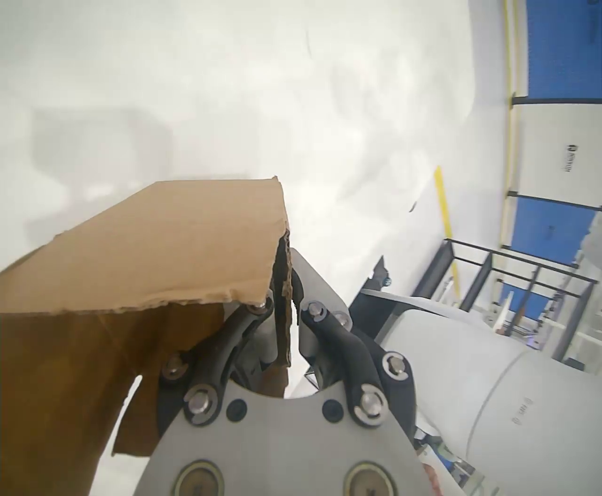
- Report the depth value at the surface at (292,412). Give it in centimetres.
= 5.8
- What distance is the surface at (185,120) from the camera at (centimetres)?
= 14.2
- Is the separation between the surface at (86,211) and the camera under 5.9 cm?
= no
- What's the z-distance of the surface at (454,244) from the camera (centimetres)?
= 227.7
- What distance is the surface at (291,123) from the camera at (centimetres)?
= 19.0
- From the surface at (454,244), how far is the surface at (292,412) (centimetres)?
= 281.2
